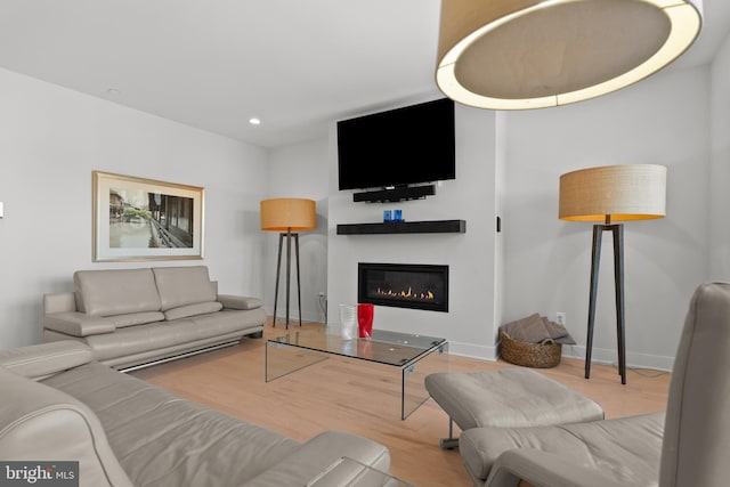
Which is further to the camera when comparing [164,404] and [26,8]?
[26,8]

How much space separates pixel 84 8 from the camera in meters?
2.37

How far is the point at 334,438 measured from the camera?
3.34 ft

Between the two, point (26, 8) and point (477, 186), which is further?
point (477, 186)

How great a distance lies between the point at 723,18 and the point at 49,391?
12.6ft

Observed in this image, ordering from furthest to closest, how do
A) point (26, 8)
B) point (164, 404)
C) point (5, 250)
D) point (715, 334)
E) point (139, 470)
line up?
point (5, 250), point (26, 8), point (164, 404), point (139, 470), point (715, 334)

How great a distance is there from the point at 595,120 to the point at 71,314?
4.76 metres

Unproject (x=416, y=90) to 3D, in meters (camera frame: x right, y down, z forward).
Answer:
(0.49, -1.45, 3.54)

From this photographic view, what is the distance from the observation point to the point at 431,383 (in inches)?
70.8

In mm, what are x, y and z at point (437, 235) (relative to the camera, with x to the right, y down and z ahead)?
(723, -80, 3732)

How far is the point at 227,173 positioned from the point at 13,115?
7.17ft

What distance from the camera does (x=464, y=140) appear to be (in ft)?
11.8

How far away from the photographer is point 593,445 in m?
1.24

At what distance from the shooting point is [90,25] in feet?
8.33

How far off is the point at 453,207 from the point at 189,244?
10.4ft

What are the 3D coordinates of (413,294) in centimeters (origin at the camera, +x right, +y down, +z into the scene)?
(50, 53, 389)

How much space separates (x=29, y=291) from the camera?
3.29 m

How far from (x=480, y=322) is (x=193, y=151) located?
153 inches

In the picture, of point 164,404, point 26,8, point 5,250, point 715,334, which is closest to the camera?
point 715,334

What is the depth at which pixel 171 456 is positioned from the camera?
1.14 m

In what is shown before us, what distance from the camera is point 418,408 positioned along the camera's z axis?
239 cm

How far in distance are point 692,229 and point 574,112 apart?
1387 mm

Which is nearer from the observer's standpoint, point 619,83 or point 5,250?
point 619,83
